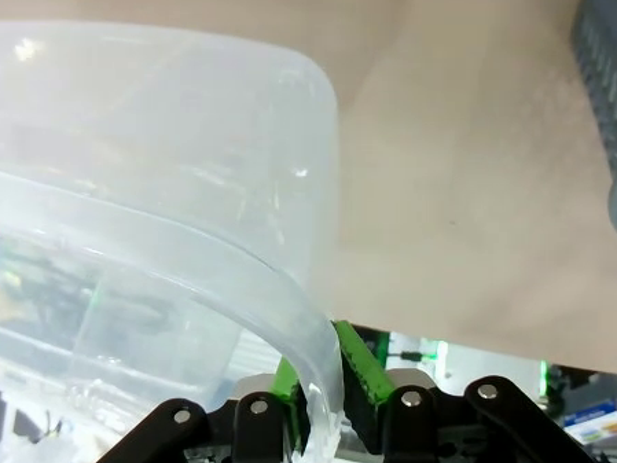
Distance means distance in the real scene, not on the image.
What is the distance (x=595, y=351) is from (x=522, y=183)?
0.23 metres

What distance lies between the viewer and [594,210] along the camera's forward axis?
0.30 m

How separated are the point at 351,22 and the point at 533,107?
0.11 m

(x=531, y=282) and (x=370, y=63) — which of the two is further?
(x=531, y=282)

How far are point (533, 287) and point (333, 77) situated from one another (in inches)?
9.01

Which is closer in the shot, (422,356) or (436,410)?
(436,410)

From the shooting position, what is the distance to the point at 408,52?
0.844 ft

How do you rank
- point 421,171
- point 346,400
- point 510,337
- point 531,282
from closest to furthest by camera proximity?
point 346,400 → point 421,171 → point 531,282 → point 510,337

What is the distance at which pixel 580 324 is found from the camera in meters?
0.39

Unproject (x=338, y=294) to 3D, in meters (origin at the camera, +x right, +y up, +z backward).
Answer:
(0.025, -0.053, -0.420)

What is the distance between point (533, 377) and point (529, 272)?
0.27 meters

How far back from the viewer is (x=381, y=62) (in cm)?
26.5

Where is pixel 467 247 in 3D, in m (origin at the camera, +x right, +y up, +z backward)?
(0.115, -0.012, -0.351)

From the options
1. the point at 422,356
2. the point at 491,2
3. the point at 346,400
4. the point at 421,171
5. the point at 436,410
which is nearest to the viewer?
the point at 436,410

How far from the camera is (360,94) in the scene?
0.28 meters

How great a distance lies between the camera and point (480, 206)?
0.32 m

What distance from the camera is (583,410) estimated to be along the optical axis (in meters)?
1.39

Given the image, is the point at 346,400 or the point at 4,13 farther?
the point at 4,13

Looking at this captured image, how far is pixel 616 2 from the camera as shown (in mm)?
164

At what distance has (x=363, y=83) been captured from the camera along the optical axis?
0.28 meters

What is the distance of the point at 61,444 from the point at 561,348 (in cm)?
89.0

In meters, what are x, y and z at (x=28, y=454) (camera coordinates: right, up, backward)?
(-0.597, -0.472, -0.875)

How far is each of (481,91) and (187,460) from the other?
9.45 inches
